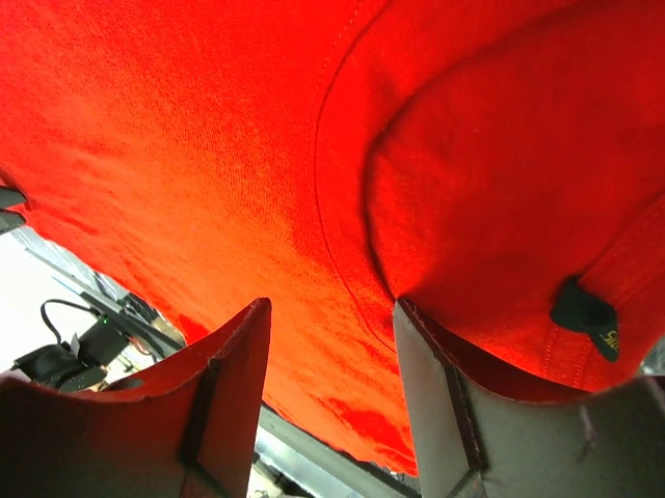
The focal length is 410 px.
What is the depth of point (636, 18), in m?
0.061
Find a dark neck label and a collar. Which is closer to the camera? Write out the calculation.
Dark neck label: at (584, 311), depth ≈ 10.1 cm
Collar: at (348, 208), depth ≈ 12.6 cm
Comparison: 10.1 < 12.6
Closer to the camera: dark neck label
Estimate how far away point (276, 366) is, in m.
0.282
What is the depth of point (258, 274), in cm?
20.1
